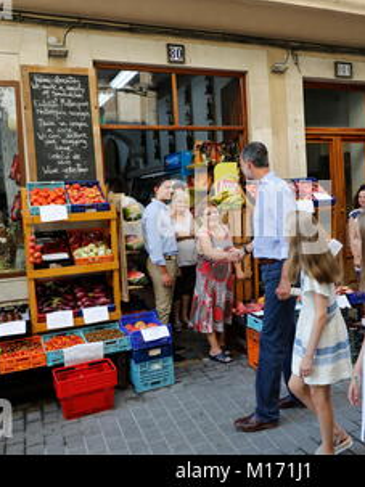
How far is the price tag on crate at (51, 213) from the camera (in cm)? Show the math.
Endpoints: (38, 214), (68, 212)
Real size ≈ 29.0 cm
Apparent size = √((68 − 38)² + (214 − 212)²) = 30 px
Focal length ≈ 490 px
Distance = focal length × real size ÷ apparent size = 490 × 29.0 ÷ 30 = 473.7 cm
